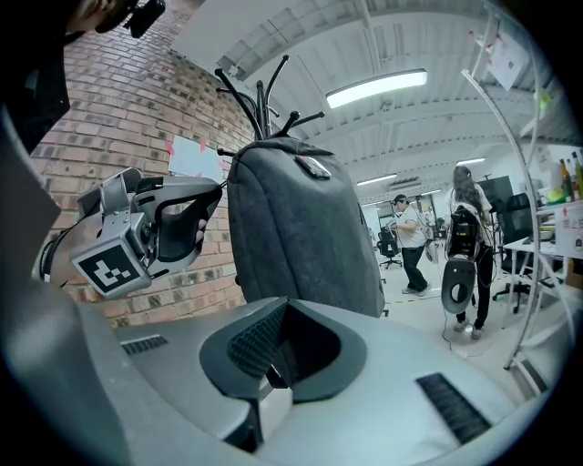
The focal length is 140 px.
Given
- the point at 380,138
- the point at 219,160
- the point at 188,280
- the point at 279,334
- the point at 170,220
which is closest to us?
the point at 279,334

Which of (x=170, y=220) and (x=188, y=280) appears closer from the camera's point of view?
(x=170, y=220)

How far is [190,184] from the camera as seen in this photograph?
141 mm

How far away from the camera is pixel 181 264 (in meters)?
0.13

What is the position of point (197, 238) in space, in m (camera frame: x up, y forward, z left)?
(-0.010, 0.144, 0.109)

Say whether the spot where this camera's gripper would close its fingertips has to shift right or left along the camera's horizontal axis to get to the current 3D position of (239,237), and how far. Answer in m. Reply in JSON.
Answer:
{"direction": "left", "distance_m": 0.053}

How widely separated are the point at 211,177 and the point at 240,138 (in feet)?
1.43

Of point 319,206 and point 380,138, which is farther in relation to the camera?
point 380,138

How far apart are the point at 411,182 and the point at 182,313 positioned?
5.75m

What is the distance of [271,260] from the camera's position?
14.9cm

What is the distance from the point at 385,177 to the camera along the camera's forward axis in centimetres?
346.2

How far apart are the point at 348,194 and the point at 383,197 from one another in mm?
4959

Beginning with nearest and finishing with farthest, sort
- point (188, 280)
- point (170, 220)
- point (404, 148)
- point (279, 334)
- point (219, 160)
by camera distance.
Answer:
point (279, 334)
point (170, 220)
point (188, 280)
point (219, 160)
point (404, 148)

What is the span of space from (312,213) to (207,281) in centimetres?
62.1

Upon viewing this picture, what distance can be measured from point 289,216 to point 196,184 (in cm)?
12.2

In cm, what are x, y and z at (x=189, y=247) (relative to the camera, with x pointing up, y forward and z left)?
(-1.9, 13.6, 11.4)

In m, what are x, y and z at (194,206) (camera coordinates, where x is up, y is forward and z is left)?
(0.033, 0.162, 0.128)

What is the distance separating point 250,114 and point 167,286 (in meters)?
0.66

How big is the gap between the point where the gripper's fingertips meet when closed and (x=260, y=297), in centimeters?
5.5

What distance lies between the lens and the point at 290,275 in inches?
5.69

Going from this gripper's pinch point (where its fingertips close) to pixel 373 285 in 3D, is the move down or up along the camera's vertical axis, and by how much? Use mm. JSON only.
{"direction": "down", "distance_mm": 33}

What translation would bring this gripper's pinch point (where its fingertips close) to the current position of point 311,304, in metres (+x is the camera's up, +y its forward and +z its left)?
(-0.001, -0.013, -0.023)

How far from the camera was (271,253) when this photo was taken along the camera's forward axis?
5.91 inches

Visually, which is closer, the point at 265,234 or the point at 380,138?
the point at 265,234

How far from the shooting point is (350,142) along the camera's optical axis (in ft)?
7.70

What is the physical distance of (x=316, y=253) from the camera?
6.00 inches

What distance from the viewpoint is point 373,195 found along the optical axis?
4047 mm
